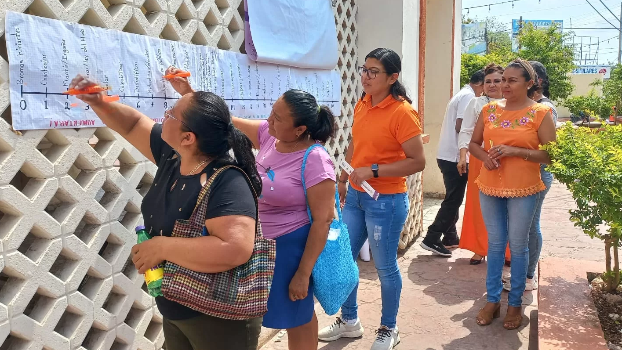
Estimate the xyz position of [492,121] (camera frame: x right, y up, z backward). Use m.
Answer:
(1.18, 0.35, -3.11)

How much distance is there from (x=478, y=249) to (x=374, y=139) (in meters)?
2.07

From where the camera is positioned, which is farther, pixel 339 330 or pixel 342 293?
pixel 339 330

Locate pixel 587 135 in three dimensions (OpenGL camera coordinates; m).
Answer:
(1.70, 0.25, -2.95)

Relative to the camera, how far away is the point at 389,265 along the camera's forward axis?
2.80 metres

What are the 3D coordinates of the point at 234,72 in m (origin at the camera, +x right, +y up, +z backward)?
(-0.45, 0.60, -2.84)

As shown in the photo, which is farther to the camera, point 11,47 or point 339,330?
point 339,330

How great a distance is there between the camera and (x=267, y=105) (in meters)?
3.15

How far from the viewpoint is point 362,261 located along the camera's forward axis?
14.9ft

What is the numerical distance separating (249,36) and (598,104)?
120 feet

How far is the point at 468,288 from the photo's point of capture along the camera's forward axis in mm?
3919

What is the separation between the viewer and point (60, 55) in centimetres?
188

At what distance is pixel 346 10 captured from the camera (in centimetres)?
433

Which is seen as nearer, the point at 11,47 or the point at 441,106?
the point at 11,47

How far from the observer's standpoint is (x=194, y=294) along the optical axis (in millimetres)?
1524

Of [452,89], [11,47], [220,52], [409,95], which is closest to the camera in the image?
[11,47]

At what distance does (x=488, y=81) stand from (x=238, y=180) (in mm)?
3042

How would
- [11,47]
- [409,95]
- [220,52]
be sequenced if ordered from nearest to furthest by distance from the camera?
[11,47] → [220,52] → [409,95]

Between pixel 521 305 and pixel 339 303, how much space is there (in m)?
1.98

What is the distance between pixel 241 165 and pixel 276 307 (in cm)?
75

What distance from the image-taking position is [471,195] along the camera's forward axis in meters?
4.21

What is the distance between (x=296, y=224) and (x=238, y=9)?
1586mm

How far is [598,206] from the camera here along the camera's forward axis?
8.17 feet
